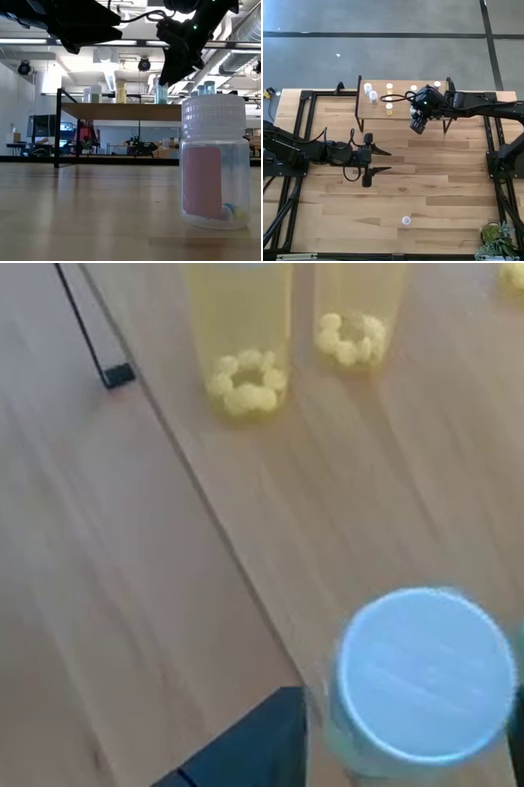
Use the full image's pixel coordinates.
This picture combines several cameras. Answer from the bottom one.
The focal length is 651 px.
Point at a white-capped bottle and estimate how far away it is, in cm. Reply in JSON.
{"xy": [420, 686], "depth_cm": 9.1}
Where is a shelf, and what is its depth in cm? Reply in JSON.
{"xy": [4, 599], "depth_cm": 30.0}
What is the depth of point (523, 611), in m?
0.172
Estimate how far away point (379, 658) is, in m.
0.092
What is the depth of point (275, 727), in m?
0.087
